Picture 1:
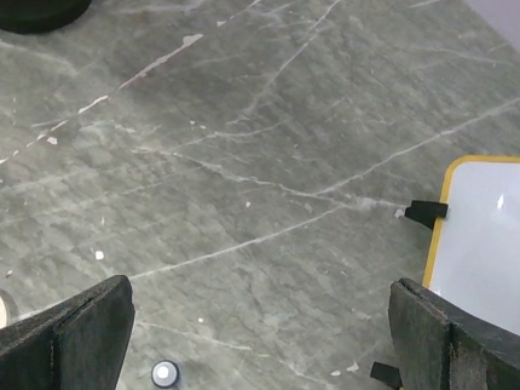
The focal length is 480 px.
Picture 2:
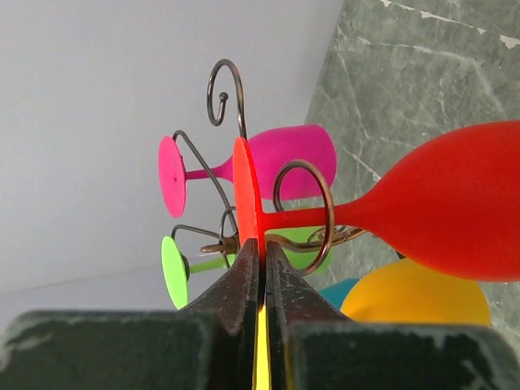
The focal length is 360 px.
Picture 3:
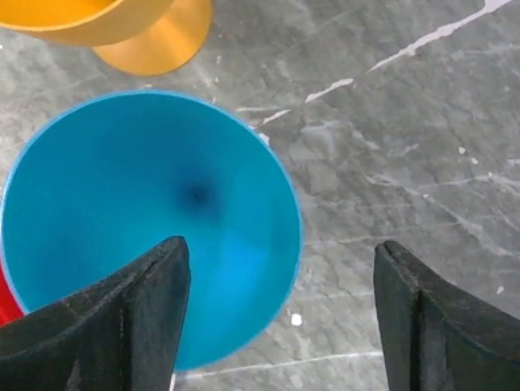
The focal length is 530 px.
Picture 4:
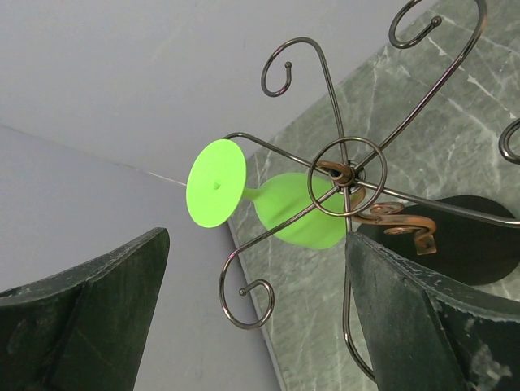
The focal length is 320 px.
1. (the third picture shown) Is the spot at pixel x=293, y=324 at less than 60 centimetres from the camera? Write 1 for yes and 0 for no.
1
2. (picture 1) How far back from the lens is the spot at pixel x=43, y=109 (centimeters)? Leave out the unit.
43.1
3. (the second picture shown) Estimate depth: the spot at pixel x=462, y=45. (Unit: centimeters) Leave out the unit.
42.6
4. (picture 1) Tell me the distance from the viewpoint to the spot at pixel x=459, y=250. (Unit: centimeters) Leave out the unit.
38.7
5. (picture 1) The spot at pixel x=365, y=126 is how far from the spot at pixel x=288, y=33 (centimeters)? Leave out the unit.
12.6
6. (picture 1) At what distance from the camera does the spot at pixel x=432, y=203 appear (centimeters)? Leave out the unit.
40.4
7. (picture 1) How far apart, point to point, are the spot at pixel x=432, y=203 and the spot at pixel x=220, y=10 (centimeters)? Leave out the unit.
28.5
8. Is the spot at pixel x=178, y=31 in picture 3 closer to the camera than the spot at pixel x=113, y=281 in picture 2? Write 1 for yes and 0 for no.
1
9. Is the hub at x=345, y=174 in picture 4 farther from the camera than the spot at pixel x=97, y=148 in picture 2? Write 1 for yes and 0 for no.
0
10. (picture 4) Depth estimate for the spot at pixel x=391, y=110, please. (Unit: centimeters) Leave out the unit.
54.4
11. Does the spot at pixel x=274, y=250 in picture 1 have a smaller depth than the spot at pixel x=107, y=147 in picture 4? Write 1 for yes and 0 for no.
1
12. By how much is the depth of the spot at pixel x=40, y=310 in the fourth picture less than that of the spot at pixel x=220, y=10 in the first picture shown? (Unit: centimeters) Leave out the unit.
43.4
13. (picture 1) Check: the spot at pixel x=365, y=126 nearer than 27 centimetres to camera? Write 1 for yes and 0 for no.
0
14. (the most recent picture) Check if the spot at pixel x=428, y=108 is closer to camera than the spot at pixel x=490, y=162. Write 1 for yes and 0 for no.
0
